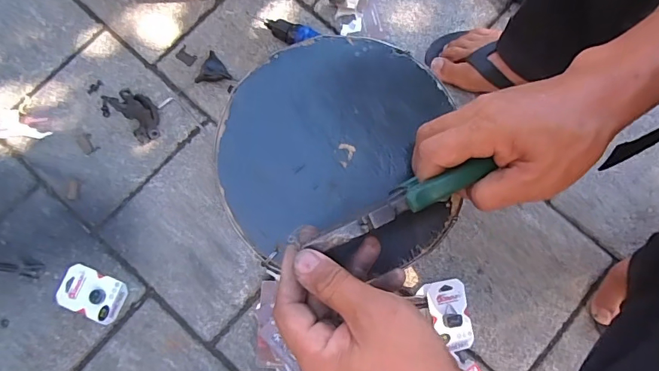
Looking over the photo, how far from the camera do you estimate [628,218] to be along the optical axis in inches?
26.17

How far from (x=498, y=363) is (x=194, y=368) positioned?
0.44 metres

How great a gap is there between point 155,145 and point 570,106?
596 millimetres

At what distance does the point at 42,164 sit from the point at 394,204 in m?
0.62

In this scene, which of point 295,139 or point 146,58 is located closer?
point 295,139

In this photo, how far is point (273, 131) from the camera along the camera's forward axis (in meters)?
0.40

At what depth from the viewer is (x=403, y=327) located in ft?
0.89

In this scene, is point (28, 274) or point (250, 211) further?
point (28, 274)

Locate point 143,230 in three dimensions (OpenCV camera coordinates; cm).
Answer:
(-28.7, 6.9, 67.0)

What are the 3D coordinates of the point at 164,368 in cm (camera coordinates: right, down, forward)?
(-24.0, 26.5, 63.1)

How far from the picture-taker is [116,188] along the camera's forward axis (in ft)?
2.24

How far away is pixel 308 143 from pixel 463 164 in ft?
0.48

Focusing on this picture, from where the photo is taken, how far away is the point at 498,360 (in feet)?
2.06

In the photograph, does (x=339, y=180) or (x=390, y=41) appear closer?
(x=339, y=180)

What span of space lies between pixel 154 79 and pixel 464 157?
582mm

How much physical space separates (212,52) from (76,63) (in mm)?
229

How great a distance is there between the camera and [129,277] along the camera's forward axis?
25.78 inches

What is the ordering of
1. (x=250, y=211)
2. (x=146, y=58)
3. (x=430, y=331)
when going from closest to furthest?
(x=430, y=331) → (x=250, y=211) → (x=146, y=58)

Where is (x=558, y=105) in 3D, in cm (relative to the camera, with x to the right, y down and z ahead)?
(16.0, -5.6, 30.5)

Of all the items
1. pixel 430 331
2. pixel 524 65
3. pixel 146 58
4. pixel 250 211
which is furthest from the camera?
pixel 146 58

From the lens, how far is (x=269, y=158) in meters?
0.40

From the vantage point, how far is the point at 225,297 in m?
0.65

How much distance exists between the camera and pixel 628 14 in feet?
1.59
